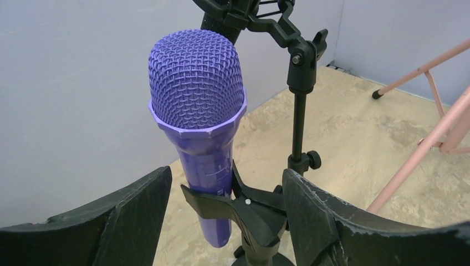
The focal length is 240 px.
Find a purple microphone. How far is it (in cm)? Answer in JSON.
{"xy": [197, 105], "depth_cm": 11.2}
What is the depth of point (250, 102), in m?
0.593
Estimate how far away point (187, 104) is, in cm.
11.2
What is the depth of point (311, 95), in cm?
62.6
